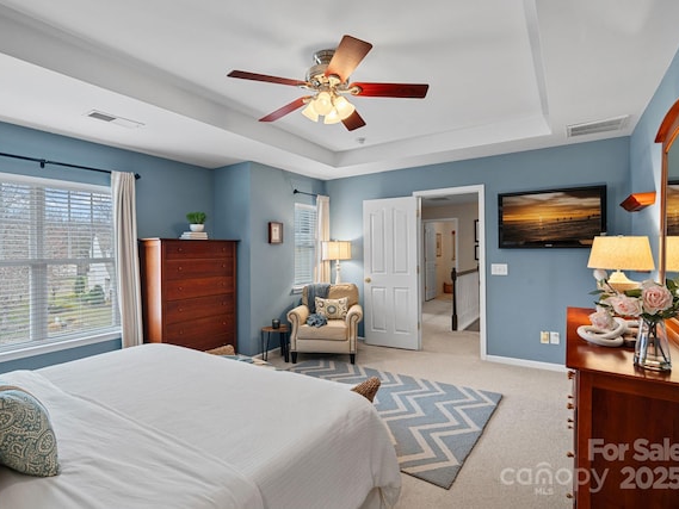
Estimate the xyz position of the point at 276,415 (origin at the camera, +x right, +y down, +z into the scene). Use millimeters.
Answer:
(-265, 671, 1500)

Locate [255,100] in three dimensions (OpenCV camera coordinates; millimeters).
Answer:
(-732, -1344, 3134)

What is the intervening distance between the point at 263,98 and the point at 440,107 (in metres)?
1.62

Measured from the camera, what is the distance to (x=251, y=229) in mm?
4357

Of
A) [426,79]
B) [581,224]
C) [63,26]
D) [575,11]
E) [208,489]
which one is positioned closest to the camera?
[208,489]

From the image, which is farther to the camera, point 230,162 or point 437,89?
point 230,162

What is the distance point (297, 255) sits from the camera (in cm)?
524

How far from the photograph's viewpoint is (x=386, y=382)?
3650 millimetres

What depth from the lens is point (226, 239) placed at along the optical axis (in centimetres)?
453

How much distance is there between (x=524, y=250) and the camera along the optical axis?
4168mm

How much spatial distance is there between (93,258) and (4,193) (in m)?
0.88

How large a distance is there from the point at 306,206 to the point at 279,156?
47.8 inches

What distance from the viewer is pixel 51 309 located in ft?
10.5

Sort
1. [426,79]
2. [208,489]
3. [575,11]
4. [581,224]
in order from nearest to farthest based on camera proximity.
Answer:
1. [208,489]
2. [575,11]
3. [426,79]
4. [581,224]

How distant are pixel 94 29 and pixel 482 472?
11.5 ft

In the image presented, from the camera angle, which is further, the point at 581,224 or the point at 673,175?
the point at 581,224

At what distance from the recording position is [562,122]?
3236mm

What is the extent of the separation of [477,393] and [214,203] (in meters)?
3.78

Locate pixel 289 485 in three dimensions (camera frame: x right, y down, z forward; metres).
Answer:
(-0.17, 0.77, 1.19)

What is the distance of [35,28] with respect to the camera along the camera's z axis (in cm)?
205

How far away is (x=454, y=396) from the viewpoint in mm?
3284

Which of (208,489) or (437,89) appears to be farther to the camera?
(437,89)

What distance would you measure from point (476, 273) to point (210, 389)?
22.6 feet
